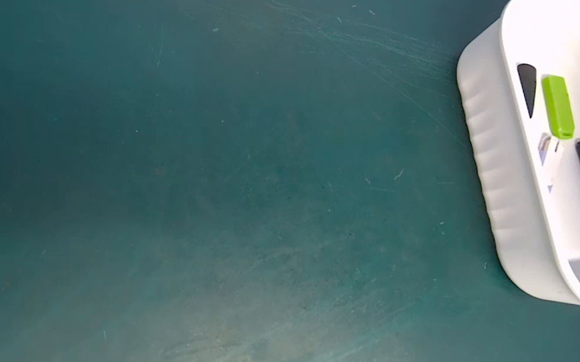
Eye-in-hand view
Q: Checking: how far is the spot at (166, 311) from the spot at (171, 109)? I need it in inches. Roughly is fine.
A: 6
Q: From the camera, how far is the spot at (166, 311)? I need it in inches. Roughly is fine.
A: 11
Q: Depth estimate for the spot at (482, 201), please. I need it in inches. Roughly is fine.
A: 15
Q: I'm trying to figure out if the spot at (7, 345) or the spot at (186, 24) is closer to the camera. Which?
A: spot at (7, 345)
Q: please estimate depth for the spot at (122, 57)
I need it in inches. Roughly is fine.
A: 11
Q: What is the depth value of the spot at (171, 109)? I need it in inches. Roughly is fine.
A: 12
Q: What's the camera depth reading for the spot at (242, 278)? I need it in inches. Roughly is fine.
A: 12
